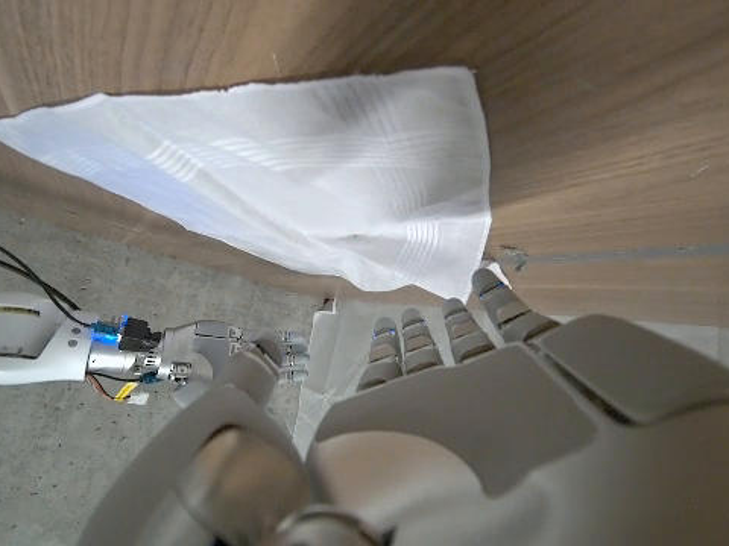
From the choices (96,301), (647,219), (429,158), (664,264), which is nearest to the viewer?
(429,158)

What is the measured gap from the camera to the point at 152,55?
0.489 ft

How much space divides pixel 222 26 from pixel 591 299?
44.2cm

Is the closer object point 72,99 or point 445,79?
point 445,79

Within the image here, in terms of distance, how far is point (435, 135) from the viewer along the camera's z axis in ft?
0.518

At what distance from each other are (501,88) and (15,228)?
0.928 metres

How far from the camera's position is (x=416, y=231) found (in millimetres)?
291

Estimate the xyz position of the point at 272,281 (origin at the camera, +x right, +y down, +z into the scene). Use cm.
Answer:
(-23.8, 2.1, 87.1)

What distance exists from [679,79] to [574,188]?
0.250 feet

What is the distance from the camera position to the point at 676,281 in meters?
0.289

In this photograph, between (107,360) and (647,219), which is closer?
(647,219)

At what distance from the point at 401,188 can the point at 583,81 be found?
11.6 centimetres

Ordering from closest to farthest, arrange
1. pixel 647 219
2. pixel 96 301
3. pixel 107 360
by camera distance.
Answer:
1. pixel 647 219
2. pixel 107 360
3. pixel 96 301

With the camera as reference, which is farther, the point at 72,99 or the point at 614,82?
the point at 72,99

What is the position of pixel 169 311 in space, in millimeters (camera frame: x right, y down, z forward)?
(-484, 89, 832)

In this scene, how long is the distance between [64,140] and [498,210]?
0.322 metres

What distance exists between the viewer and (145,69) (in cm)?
15.8

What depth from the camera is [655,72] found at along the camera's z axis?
0.108m

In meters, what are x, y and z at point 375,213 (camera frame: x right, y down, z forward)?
(0.009, -0.044, 0.272)

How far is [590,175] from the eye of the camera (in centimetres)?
16.8

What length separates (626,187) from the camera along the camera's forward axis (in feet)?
0.563

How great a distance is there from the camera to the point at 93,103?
19.6cm

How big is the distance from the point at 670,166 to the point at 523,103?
0.076 meters
